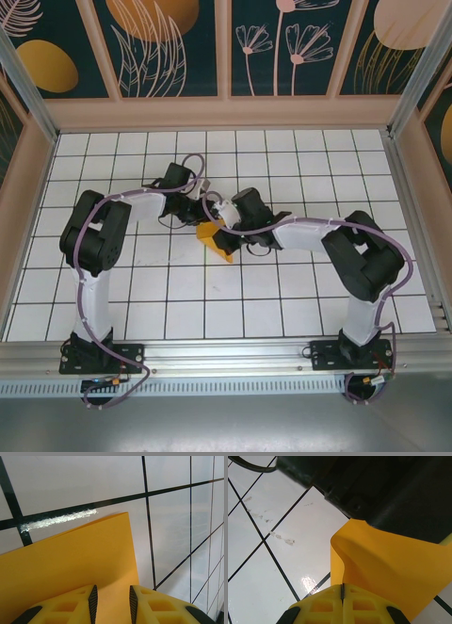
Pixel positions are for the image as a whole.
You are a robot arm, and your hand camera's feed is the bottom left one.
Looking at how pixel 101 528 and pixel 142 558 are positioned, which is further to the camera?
pixel 142 558

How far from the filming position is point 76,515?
0.081 m

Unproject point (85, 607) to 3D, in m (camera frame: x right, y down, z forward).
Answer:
(-0.012, 0.030, 0.062)

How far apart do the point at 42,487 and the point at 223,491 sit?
14.24 inches

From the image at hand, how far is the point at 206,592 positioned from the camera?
11.98 inches

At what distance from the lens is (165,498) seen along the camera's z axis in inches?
5.64

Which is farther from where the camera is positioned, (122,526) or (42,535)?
(122,526)

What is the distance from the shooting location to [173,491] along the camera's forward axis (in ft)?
0.501

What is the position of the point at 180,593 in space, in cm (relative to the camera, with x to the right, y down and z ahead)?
(10.3, 7.9, 20.4)

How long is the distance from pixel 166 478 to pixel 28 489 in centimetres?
12.7

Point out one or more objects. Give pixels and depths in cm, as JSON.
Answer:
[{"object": "sheet", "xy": [77, 557], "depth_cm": 8.3}]

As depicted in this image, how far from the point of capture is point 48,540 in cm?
7.1

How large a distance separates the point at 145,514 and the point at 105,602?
0.265 feet

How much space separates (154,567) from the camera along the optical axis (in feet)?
0.478

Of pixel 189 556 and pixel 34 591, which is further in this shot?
pixel 189 556

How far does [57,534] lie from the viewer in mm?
75

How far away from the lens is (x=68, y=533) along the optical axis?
0.256 ft
